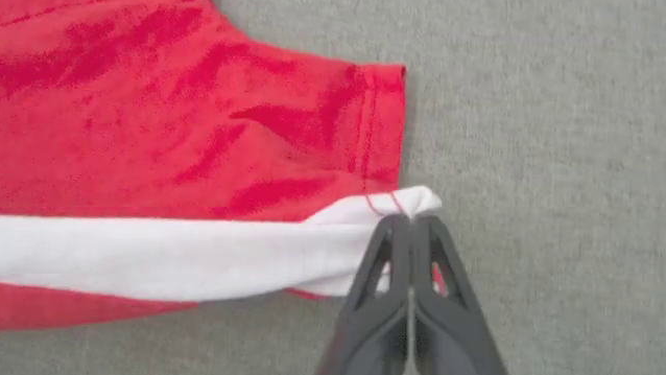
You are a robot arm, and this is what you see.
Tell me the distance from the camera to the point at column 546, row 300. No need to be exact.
7 inches
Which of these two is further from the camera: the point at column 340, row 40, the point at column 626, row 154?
The point at column 340, row 40
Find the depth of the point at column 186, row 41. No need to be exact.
9 inches
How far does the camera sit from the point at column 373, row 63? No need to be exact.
9 inches
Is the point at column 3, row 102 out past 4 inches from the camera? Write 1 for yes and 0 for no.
1
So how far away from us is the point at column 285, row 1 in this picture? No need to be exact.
9 inches
